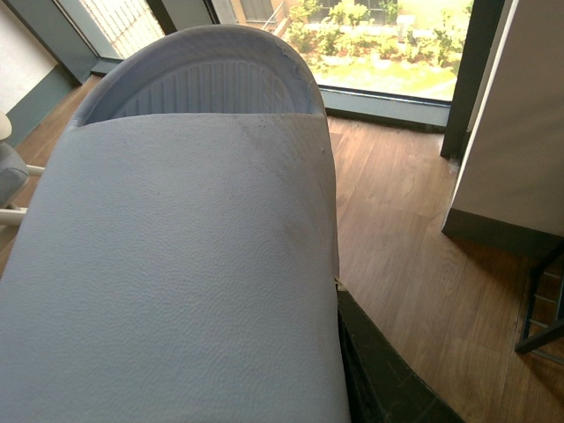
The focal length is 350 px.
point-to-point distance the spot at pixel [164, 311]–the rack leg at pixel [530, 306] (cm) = 81.9
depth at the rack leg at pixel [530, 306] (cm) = 68.3
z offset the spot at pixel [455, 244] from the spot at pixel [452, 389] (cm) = 14.2
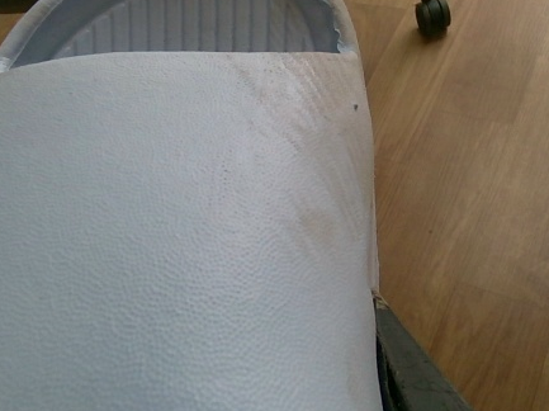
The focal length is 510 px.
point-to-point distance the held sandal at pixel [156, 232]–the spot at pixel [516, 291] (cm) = 55.5
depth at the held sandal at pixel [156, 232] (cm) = 6.4
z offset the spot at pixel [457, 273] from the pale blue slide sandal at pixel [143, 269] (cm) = 50.1
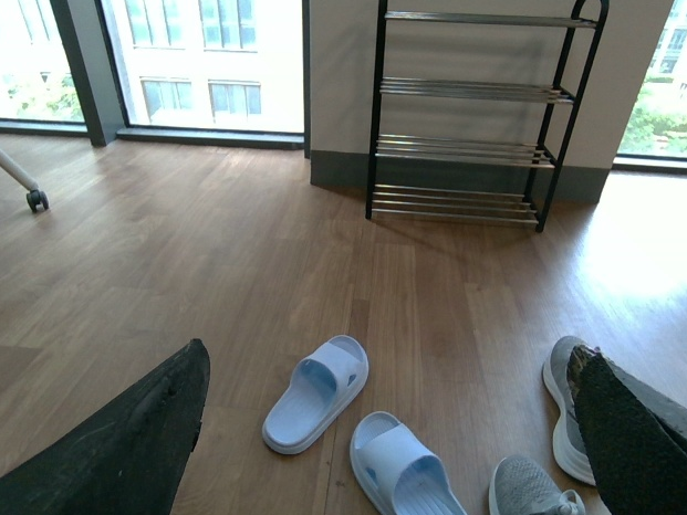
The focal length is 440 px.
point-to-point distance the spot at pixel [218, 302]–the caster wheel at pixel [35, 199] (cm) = 79.3
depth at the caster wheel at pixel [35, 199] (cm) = 129.0
